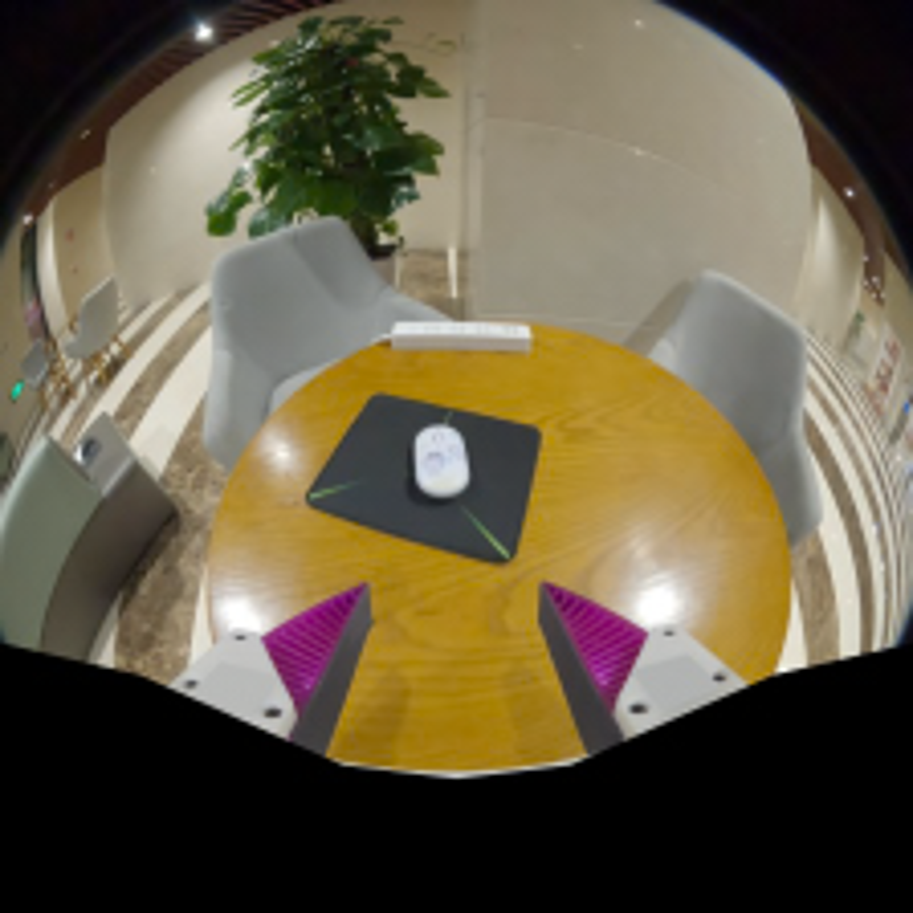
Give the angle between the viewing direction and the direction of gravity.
40 deg
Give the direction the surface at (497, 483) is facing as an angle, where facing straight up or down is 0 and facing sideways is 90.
0 deg
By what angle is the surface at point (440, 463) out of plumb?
86 deg
